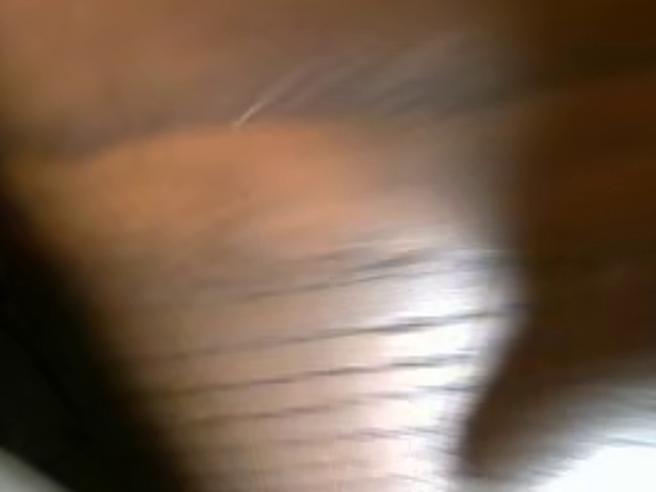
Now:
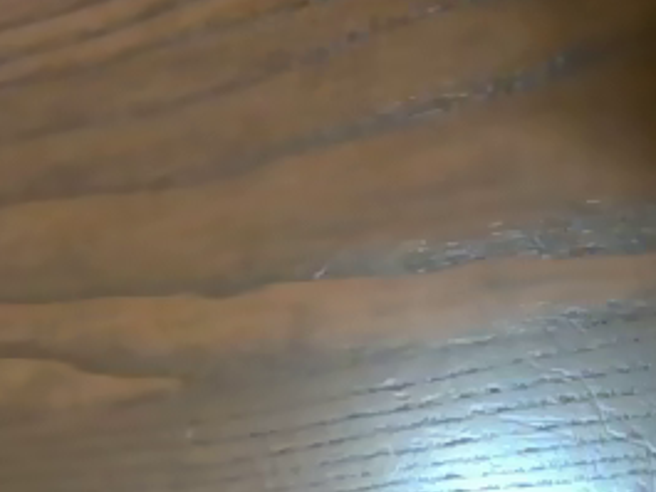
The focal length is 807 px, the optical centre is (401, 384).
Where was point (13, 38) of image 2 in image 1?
out of view
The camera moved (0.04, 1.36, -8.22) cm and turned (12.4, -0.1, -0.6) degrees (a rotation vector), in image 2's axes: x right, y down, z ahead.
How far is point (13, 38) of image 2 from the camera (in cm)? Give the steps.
Match in image 1: out of view, so can't triangulate
Depth by eye ~ 18.4 cm
